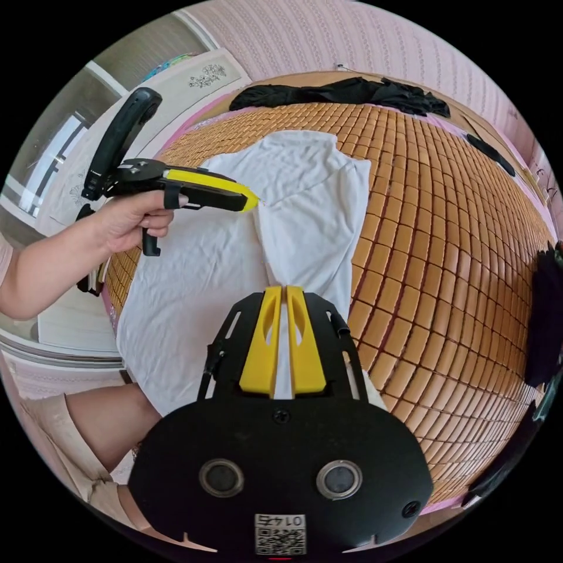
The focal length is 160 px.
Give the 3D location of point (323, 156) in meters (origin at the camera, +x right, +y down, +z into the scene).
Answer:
(0.072, -0.234, 0.233)

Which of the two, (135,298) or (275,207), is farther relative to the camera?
(135,298)

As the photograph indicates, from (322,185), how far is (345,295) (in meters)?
0.18

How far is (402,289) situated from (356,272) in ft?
0.19

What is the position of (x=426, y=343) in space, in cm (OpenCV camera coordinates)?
(16.1, 6.3, 13.6)

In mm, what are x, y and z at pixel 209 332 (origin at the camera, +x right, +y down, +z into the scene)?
(-104, 63, 215)

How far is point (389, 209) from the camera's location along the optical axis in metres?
0.19

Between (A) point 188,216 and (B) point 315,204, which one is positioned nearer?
(B) point 315,204

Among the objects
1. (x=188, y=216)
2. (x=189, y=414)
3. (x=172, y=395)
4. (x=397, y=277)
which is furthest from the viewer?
(x=188, y=216)

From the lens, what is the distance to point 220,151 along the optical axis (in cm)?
35.8

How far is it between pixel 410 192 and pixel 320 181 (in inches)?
5.70

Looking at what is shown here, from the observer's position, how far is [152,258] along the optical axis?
30.0cm

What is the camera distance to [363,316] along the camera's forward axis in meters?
0.17

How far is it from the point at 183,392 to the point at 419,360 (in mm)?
334

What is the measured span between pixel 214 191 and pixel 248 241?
94 mm

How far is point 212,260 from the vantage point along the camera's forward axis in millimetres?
244

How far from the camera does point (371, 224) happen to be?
0.19 metres

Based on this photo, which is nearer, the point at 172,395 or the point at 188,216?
the point at 172,395

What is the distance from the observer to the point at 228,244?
24.3 centimetres

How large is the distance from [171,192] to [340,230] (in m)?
0.20

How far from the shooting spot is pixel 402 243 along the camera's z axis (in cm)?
17.3

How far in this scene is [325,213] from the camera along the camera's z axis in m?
0.21

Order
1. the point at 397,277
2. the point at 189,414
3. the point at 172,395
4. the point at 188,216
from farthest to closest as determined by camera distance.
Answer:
the point at 188,216 > the point at 172,395 > the point at 397,277 > the point at 189,414
